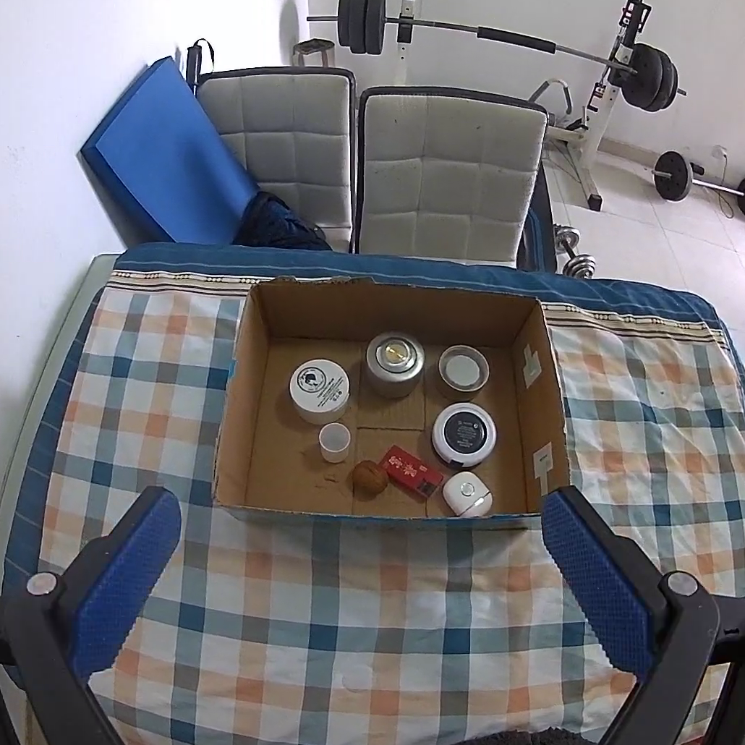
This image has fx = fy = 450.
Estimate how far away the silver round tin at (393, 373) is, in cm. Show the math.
Physical size ≈ 7.7 cm
Opposite edges: (392, 397), (396, 332)
Size in pixels = √((396 − 392)² + (397 − 332)²) = 65 px
Depth = focal length × physical size ÷ size in pixels = 450 × 7.7 ÷ 65 = 53.3 cm
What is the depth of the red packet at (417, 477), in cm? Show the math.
Physical size ≈ 7.1 cm
Opposite edges: (384, 455), (437, 490)
Size in pixels = √((437 − 384)² + (490 − 455)²) = 64 px
Depth = focal length × physical size ÷ size in pixels = 450 × 7.1 ÷ 64 = 49.9 cm
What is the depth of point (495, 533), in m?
0.457
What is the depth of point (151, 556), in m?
0.093
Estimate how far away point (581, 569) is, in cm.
8.7
